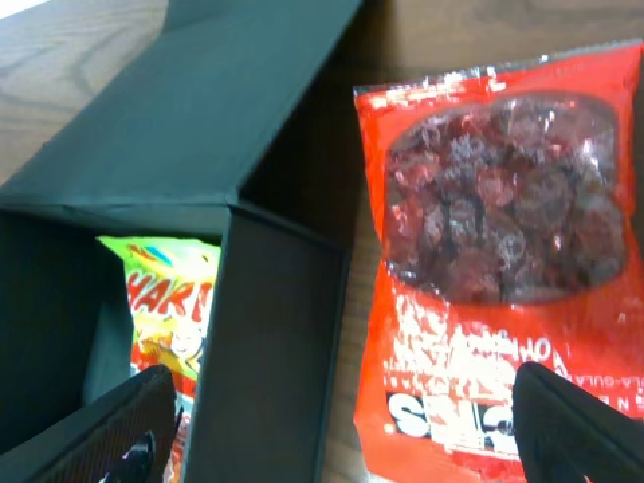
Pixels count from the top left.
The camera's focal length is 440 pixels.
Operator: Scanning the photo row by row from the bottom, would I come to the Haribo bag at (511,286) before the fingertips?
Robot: no
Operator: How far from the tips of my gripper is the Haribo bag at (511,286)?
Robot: 80 millimetres
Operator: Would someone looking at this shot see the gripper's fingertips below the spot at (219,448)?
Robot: no
